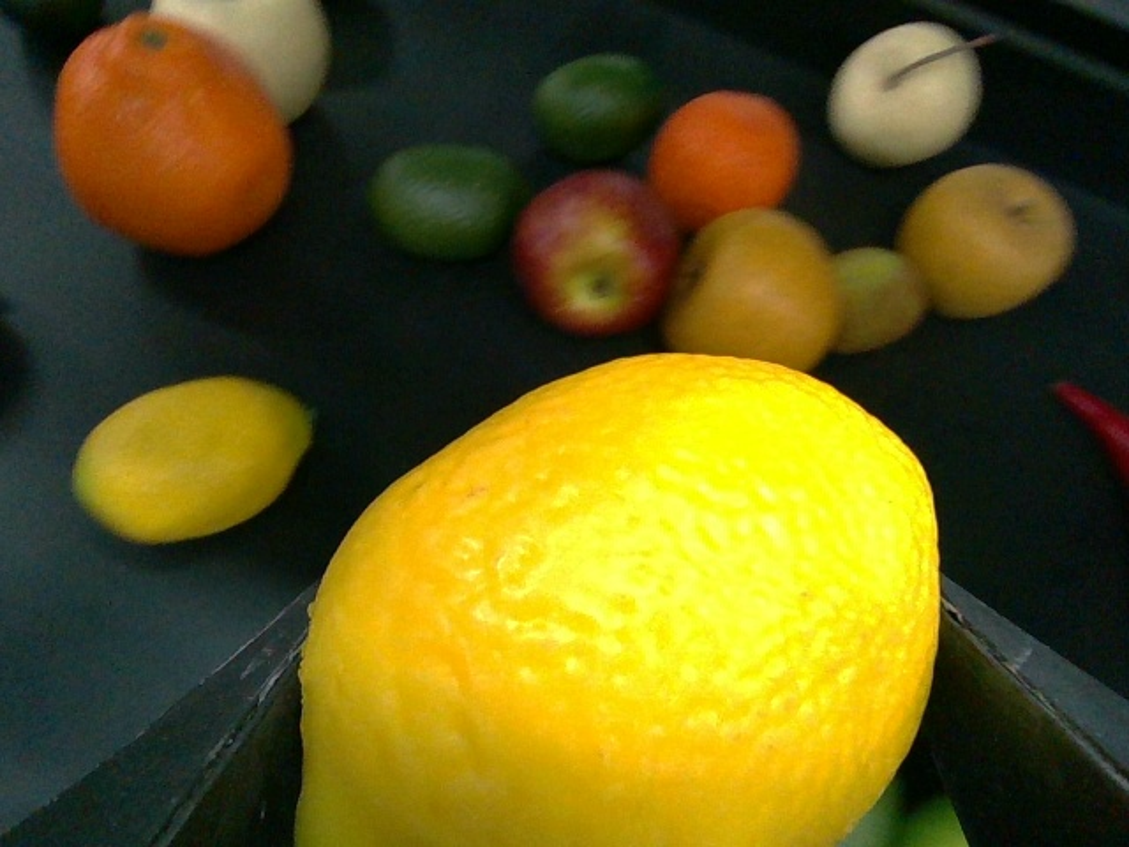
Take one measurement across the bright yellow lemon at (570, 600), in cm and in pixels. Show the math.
Actual span: about 7.0 cm
Edges: (314, 600), (941, 600)
Span in the image = 941 - 314 = 627 px
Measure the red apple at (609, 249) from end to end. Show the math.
Actual span: about 7.7 cm
Edges: (520, 280), (674, 228)
Span in the image = sqrt((674 - 520)^2 + (280 - 228)^2) = 163 px
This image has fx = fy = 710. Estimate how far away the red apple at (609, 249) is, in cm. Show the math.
Distance = focal length * actual span / span in the image = 710 * 7.7 / 163 = 33.5 cm
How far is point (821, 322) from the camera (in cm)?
33.0
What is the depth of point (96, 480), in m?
0.243
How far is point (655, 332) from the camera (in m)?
0.371
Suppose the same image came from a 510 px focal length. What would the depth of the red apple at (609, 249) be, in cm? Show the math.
Distance = focal length * actual span / span in the image = 510 * 7.7 / 163 = 24.1 cm
